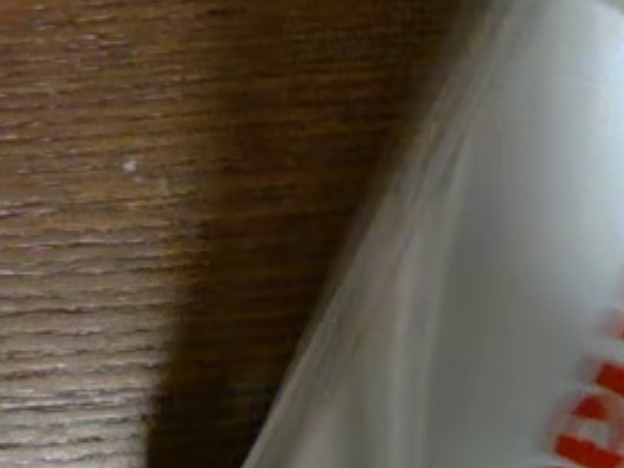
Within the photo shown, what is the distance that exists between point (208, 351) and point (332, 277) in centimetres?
1.9

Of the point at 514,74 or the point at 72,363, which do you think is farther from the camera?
the point at 72,363

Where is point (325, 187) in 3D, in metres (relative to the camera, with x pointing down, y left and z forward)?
(-0.005, -0.002, 0.091)

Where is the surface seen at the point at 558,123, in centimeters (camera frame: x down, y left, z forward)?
(-1.2, -2.6, 7.6)

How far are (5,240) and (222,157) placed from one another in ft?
0.093

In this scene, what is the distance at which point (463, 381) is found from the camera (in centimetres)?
8.1

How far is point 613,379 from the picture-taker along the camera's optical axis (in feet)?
0.253

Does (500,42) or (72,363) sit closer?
(500,42)

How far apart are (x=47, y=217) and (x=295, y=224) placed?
30mm

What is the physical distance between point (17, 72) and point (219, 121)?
0.023m

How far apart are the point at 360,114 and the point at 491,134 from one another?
0.054 ft

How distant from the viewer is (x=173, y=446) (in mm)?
102

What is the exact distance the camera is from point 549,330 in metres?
0.078

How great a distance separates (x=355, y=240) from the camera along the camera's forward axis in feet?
0.301

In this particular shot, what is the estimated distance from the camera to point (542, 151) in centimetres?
7.7

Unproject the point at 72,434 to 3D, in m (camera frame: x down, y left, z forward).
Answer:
(0.026, 0.031, 0.103)

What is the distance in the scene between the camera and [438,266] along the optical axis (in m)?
0.081

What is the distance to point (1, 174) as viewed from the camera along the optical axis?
3.75 inches

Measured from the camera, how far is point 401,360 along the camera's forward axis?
0.273 ft
